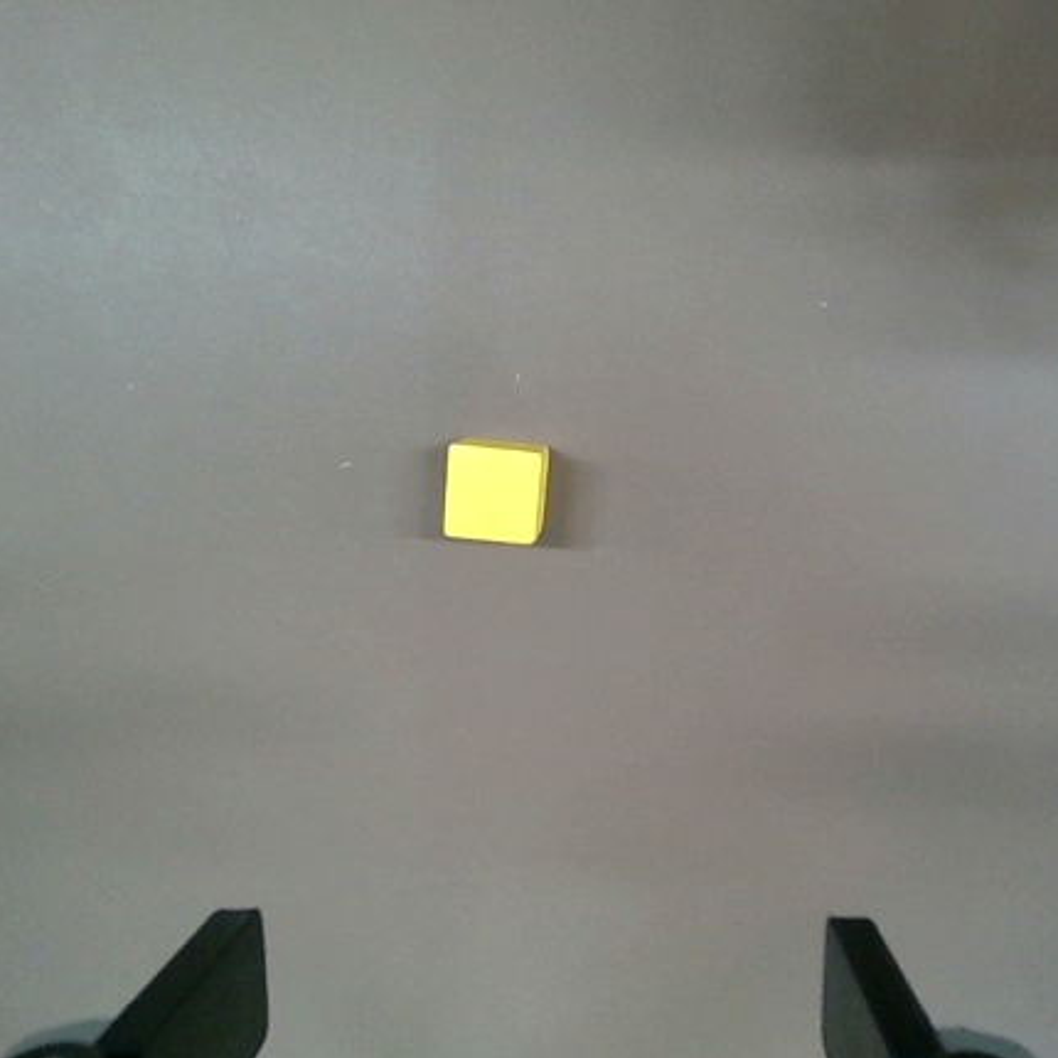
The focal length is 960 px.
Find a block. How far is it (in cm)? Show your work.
Pixel: (493, 493)
Edge pixels: (443, 487), (548, 496)
Apparent span = sqrt((548 - 443)**2 + (496 - 487)**2) = 105 px
True span ~ 5.6 cm
Distance = focal length * true span / apparent span = 960 * 5.6 / 105 = 51.2 cm
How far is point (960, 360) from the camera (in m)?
0.529
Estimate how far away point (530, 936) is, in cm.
62.3
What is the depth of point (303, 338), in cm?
53.5
